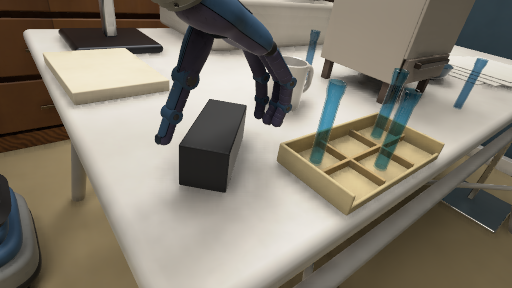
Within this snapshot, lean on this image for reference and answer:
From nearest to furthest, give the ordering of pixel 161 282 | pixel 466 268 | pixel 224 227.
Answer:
1. pixel 161 282
2. pixel 224 227
3. pixel 466 268

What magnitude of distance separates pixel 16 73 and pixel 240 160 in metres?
1.505

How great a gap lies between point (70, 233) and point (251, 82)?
3.263 ft

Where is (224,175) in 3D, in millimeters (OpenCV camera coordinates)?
(-34, 34, 321)

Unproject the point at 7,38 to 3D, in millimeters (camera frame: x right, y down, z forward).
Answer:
(-1089, -462, 1289)

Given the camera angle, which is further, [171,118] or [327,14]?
[327,14]

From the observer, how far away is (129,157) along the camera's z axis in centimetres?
36.8

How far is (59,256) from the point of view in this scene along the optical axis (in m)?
1.061

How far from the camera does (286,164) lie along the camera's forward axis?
387 millimetres

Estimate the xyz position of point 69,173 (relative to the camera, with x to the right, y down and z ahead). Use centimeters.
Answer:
(-91.0, 14.4, 143.6)

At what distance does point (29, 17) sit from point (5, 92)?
366 millimetres

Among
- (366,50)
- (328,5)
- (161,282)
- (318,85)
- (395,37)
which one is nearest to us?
(161,282)

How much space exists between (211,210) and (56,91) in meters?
0.382

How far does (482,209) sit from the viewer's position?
159.3cm

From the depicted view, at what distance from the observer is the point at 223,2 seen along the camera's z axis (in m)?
0.230

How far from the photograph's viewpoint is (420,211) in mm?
585

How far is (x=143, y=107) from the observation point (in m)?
0.486

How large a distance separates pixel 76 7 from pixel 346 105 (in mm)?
1410

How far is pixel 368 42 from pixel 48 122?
1.626 metres

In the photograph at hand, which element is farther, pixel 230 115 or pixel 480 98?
pixel 480 98

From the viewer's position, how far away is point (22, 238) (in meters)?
0.927

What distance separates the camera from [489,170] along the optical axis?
1549 millimetres

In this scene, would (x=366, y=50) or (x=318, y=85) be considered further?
(x=318, y=85)
